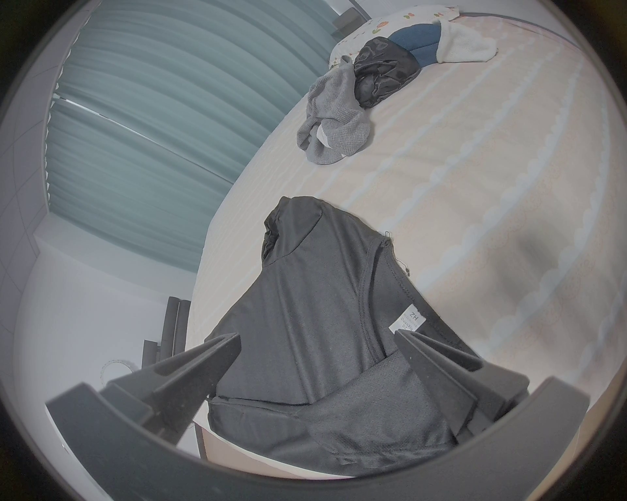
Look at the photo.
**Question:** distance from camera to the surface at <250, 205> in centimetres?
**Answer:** 60.5 centimetres.

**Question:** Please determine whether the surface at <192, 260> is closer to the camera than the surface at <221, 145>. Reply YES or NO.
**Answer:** NO.

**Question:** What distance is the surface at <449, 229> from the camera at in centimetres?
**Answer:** 13.6 centimetres.

